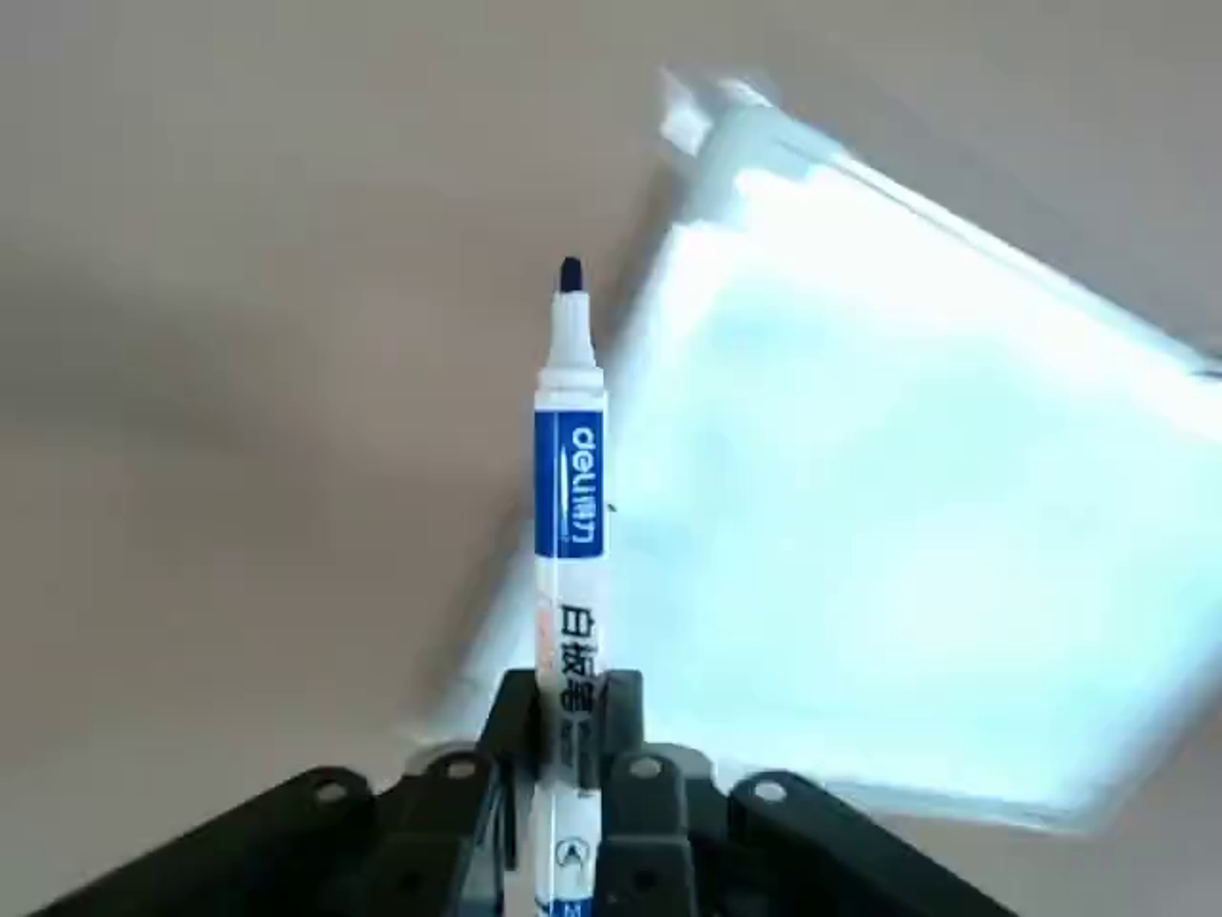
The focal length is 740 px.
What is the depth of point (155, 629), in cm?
28.3
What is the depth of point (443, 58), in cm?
22.2
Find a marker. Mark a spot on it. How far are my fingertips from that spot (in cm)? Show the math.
Where the fingertips would meet: at (575, 709), depth ~ 15.6 cm
Marker: at (569, 396), depth ~ 13.8 cm
Forward = object depth - fingertip depth = 13.8 - 15.6 = -1.8 cm
Right of the fingertips ~ 0.0 cm
Down from the fingertips ~ -6.4 cm
Total distance = sqrt(forward**2 + right**2 + down**2) = sqrt((-1.8)**2 + 0.0**2 + (-6.4)**2) = 6.6 cm
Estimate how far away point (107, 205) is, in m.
0.217
